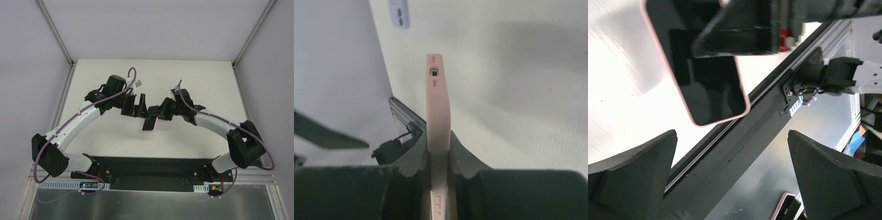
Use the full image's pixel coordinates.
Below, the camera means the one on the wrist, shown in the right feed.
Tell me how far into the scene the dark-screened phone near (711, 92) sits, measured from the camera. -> Around 212 millimeters
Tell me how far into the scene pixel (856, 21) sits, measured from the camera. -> Around 640 millimeters
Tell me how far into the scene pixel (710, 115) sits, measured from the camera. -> Around 224 millimeters
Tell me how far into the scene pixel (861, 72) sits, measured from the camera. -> Around 404 millimeters
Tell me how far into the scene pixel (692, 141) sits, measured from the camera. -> Around 366 millimeters
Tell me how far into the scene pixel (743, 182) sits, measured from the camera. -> Around 488 millimeters
